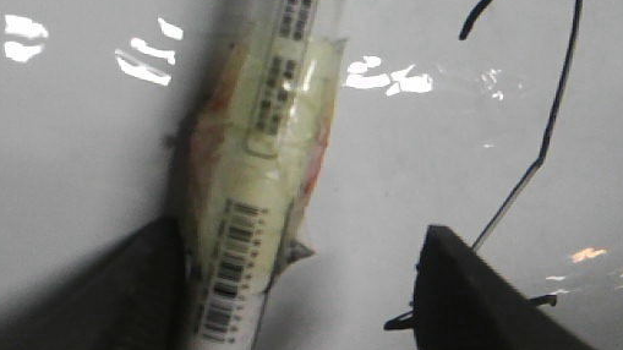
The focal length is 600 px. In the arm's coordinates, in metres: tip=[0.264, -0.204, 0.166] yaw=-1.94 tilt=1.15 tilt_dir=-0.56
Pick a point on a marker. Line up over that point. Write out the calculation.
Marker: pixel (290, 70)
Spot straight below the gripper: (299, 266)
Offset right in the image: about -0.016 m
Offset up in the image: about 0.019 m
Image right, in the arm's axes = (cos(yaw), sin(yaw)) = (cos(-1.94), sin(-1.94)) = (-0.361, -0.933)
Image up, in the arm's axes = (-sin(yaw), cos(yaw)) = (0.933, -0.361)
Move = offset right * image right + offset up * image up = -0.016 * (-0.361, -0.933) + 0.019 * (0.933, -0.361) = (0.024, 0.008) m
Target = tip + move = (0.264, -0.204) + (0.024, 0.008) = (0.288, -0.196) m
Distance to move = sqrt(0.024^2 + 0.008^2) = 0.025 m
Lined up before the move (within 0.02 m)? 0.025 >= 0.02, so no
